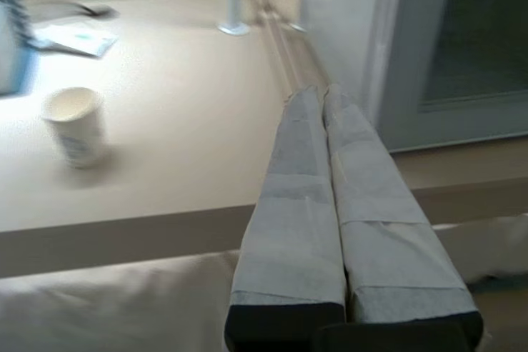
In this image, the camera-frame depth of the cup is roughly 0.595 m.
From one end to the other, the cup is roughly 0.106 m.
